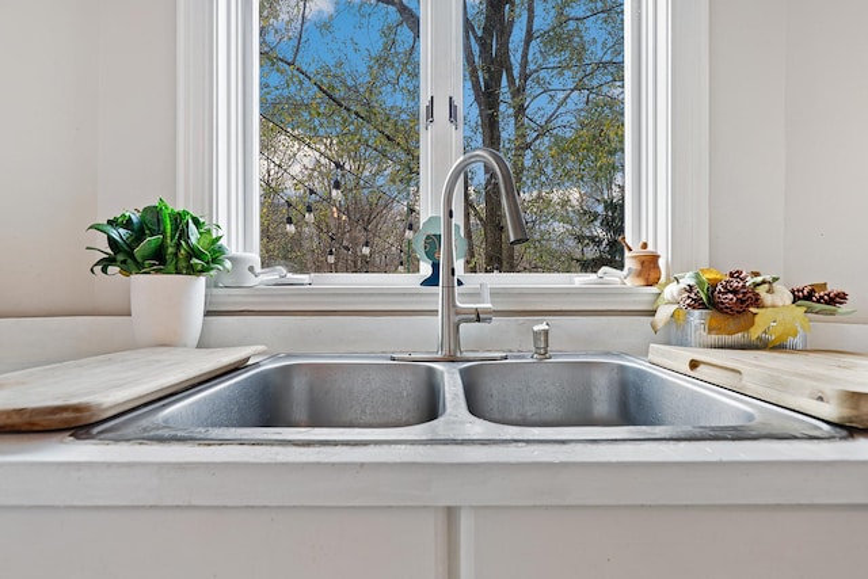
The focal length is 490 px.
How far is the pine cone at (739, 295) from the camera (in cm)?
102.5
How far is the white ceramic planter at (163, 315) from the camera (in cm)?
108.5
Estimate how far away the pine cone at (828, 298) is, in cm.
103.1
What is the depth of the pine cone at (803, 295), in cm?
105.2
